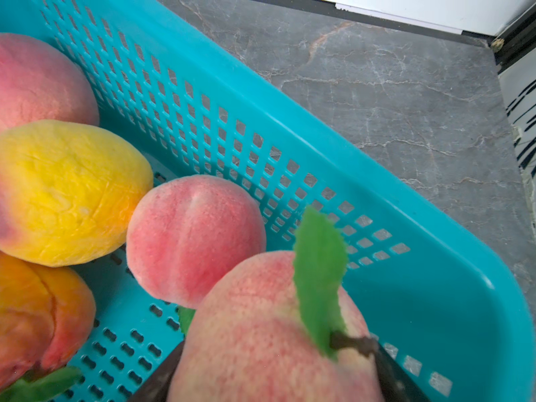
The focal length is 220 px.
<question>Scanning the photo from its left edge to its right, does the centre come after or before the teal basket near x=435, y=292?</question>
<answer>before</answer>
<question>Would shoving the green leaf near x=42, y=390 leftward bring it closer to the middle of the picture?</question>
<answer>no</answer>
